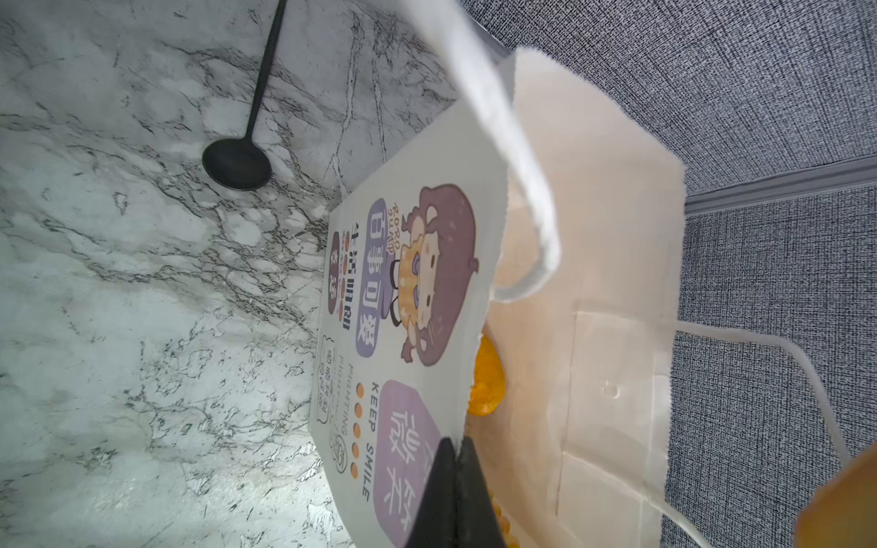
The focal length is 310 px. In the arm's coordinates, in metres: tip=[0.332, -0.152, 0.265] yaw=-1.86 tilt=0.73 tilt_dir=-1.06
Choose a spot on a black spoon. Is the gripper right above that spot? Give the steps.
Black spoon: pixel (235, 162)
Going straight down, the gripper lands at: (392, 411)
Error right in the picture ≈ -0.065 m
Error up in the picture ≈ 0.153 m
Picture right, in the arm's axes = (cos(yaw), sin(yaw)) = (cos(-1.86), sin(-1.86)) = (-0.285, -0.958)
Picture up, in the arm's axes = (-sin(yaw), cos(yaw)) = (0.958, -0.285)
Move = error right × picture right + error up × picture up = -0.065 × (-0.285, -0.958) + 0.153 × (0.958, -0.285) = (0.165, 0.019) m
New position = tip + move = (0.332, -0.152) + (0.165, 0.019) = (0.497, -0.133) m
Distance to move = √(0.165² + 0.019²) = 0.166 m
Lined up (within 0.02 m)? 0.166 ≥ 0.02, so no
